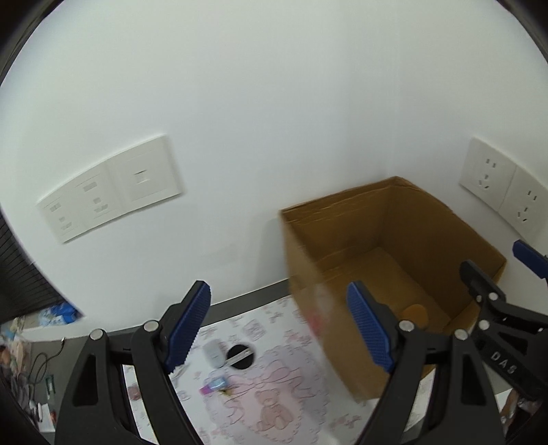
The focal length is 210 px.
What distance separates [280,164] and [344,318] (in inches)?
8.99

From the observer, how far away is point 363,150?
0.349 metres

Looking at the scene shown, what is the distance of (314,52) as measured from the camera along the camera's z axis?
21.3cm

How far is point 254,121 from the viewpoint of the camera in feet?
0.830

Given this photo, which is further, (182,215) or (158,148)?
(182,215)

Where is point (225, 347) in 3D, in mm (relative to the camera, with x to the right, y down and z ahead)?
(-107, 246, 366)

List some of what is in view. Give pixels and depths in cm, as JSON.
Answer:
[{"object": "cardboard box", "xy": [394, 219], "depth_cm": 42.6}, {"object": "patterned cloth", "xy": [274, 404], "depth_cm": 27.3}]

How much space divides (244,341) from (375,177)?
0.435 meters

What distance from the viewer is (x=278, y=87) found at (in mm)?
234

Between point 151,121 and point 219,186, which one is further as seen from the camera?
point 219,186

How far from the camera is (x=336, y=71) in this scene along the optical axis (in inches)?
9.48

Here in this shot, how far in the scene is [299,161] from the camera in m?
0.317

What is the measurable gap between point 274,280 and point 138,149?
38.9cm

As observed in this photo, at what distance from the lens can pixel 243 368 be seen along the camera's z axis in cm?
32.8

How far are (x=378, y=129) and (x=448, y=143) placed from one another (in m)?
0.138

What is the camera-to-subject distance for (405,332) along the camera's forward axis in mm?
65

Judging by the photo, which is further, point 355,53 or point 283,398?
point 283,398

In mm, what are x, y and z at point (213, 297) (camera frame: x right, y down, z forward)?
(-146, 157, 432)
